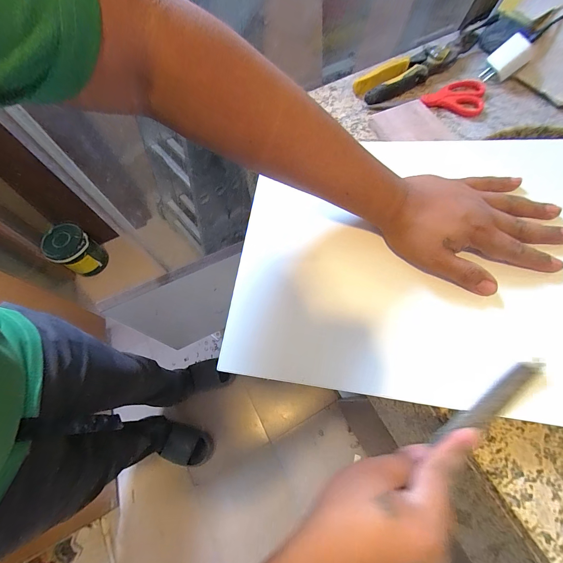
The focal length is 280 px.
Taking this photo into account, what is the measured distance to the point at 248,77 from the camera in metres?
0.200

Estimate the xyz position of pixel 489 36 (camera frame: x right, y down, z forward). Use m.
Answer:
(0.343, -0.405, 0.458)

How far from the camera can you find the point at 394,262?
11.68 inches

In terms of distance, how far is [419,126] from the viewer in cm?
39.4

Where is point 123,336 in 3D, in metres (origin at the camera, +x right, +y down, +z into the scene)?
(-0.669, 0.234, 1.170)

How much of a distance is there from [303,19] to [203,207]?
64.6 cm

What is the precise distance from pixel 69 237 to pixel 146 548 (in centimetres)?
124.2

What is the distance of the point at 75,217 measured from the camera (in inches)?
50.24

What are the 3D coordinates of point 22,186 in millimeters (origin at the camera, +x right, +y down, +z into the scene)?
(-1066, -390, 1137)

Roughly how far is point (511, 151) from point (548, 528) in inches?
15.21

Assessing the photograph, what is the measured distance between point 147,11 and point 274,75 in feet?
0.296

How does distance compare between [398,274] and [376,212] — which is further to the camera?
[398,274]

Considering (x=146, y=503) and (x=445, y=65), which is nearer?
(x=445, y=65)

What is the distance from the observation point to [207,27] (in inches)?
7.58

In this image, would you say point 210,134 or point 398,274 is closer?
point 210,134

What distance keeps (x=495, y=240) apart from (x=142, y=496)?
1.329 metres

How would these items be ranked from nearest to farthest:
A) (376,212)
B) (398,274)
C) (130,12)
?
1. (130,12)
2. (376,212)
3. (398,274)

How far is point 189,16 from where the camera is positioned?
190mm

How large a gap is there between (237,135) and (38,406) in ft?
1.643

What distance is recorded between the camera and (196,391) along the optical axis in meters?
1.052

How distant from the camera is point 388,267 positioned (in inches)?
11.66

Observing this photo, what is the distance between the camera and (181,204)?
1.326 m

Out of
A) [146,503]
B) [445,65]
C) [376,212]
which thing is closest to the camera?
[376,212]
